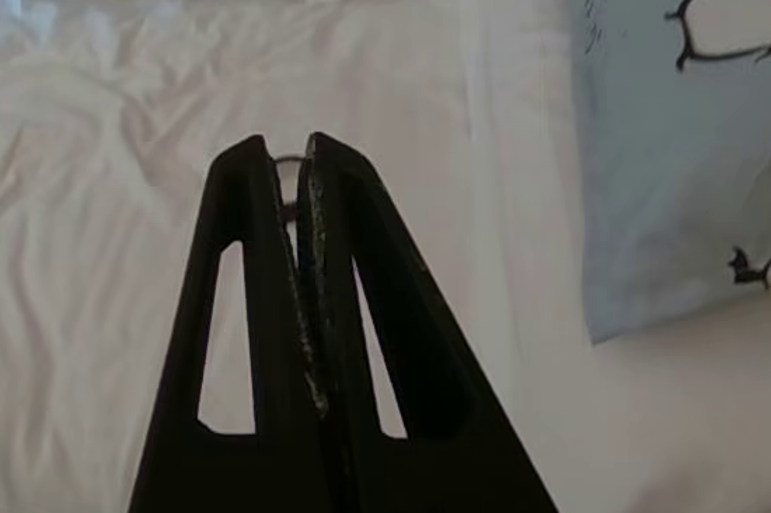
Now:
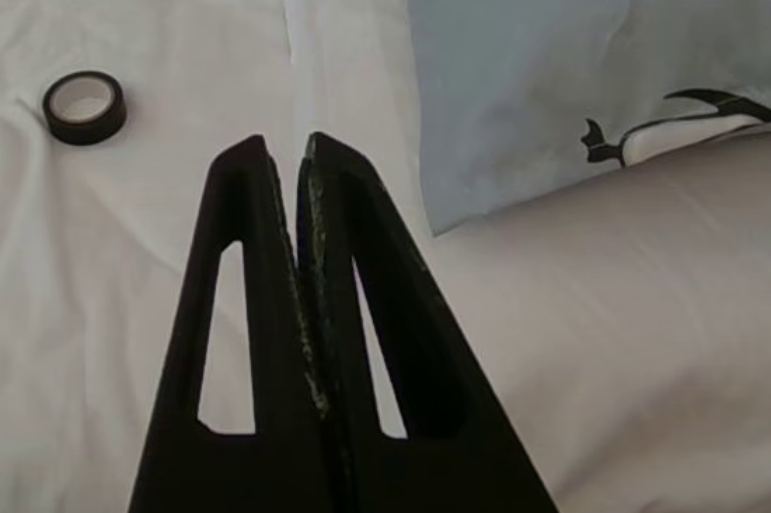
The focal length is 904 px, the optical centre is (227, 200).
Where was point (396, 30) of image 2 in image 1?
[566, 134]
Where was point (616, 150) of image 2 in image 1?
[760, 274]
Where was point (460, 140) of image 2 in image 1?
[617, 262]
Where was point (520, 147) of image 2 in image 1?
[671, 271]
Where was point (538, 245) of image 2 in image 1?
[688, 354]
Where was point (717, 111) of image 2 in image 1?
out of view
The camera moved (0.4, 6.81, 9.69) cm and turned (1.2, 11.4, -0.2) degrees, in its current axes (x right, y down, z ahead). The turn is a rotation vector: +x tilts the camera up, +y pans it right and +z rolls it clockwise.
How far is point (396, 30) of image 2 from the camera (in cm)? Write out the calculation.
Match in image 1: (566, 134)
Lens distortion: small
With the camera's turn undone = (566, 134) rotated by (-1.2, -11.4, 0.2) degrees = (373, 157)
Disparity in y = 157 − 30 = 127 px
Pixels from centre = 157 − 200 = -43 px
Depth = (focal length × move down − pixels from centre × move ahead) / disparity = (904 × 6.81 − (-43) × 9.69) / 127 = (6156.24 − (-416.67)) / 127 = 6572.91 / 127 = 51.8 cm
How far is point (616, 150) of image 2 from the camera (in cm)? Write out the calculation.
Match in image 1: (760, 274)
Lens distortion: small
With the camera's turn undone = (760, 274) rotated by (-1.2, -11.4, 0.2) degrees = (541, 287)
Disparity in y = 287 − 150 = 137 px
Pixels from centre = 287 − 200 = 87 px
Depth = (focal length × move down − pixels from centre × move ahead) / disparity = (904 × 6.81 − 87 × 9.69) / 137 = (6156.24 − 843.03) / 137 = 5313.21 / 137 = 38.8 cm
